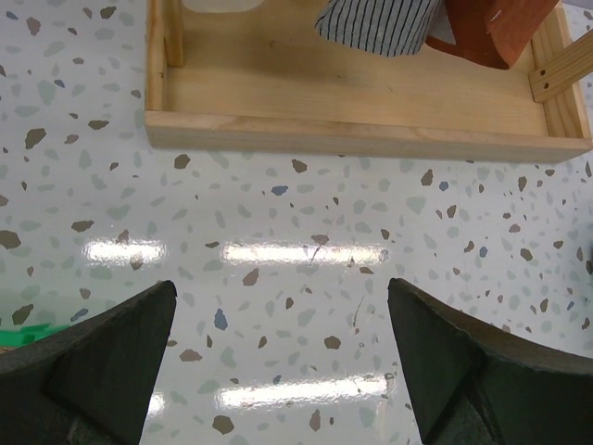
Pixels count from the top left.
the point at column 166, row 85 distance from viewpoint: 37.2 centimeters
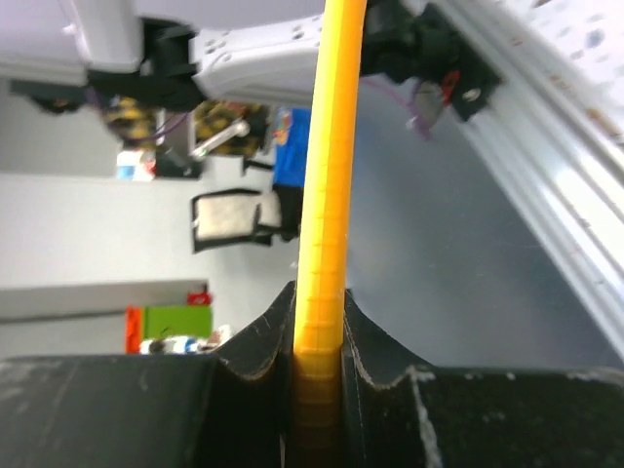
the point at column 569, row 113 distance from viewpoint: 36.3 centimeters
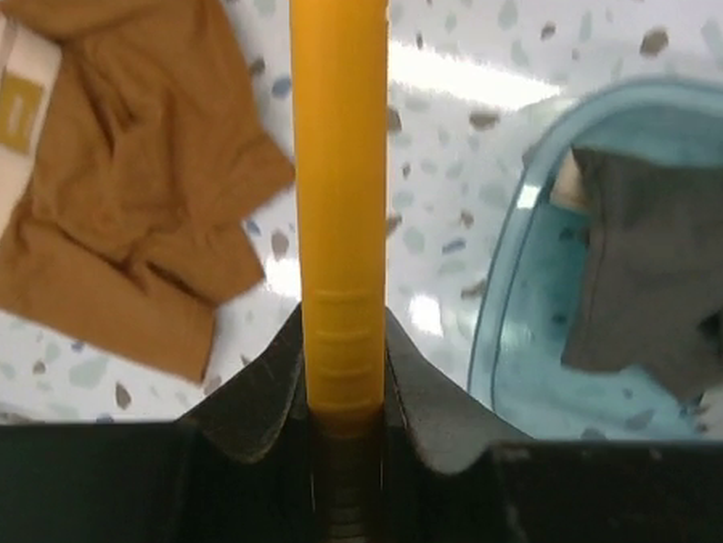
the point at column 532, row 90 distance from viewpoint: 40.2 centimeters
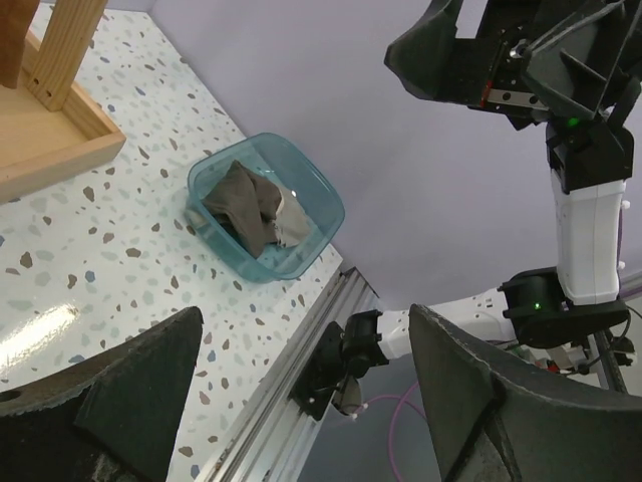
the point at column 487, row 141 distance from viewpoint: 74.2 centimeters
